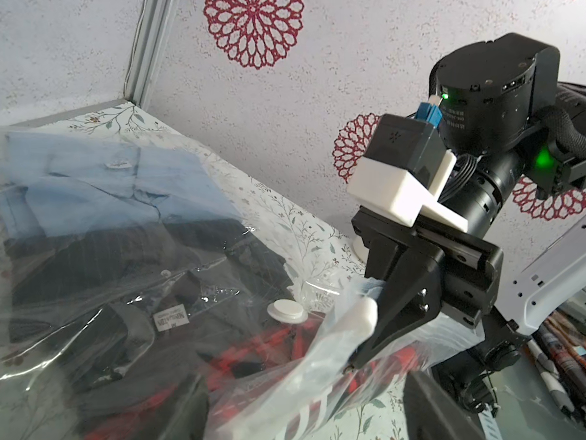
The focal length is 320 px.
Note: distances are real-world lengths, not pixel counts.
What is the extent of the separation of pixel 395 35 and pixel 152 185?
51.6 centimetres

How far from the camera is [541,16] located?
20.91 inches

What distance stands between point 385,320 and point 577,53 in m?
0.690

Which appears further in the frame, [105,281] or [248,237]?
[248,237]

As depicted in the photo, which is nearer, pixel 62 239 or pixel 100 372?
pixel 100 372

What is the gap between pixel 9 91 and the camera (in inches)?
17.82

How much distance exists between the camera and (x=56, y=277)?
0.333 m

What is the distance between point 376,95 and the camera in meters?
0.650

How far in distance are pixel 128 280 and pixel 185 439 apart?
0.339 m

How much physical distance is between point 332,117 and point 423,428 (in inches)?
26.17

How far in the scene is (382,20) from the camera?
58.7cm

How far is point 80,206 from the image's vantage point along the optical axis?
41.1 cm

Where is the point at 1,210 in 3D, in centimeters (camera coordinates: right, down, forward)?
(-31.2, -1.1, 36.0)

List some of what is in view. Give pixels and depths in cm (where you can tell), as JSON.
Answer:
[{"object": "white clip", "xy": [361, 317]}, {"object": "dark folded shirt", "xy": [138, 291], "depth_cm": 36.2}, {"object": "vacuum bag", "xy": [30, 369], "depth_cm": 27.1}]

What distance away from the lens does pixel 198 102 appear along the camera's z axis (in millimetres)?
734

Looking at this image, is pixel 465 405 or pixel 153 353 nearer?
pixel 153 353

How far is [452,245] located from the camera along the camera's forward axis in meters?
0.189

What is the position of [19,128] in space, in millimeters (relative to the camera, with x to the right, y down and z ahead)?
(-383, -122, 466)
